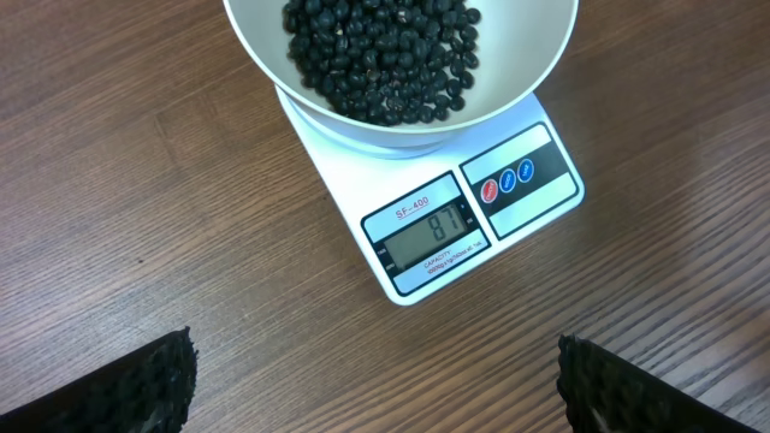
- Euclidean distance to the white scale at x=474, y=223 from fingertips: 16.8 cm
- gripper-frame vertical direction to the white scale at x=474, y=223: down
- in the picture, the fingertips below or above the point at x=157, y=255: below
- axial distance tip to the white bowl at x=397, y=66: 16.8 cm
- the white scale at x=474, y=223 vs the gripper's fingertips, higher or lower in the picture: higher
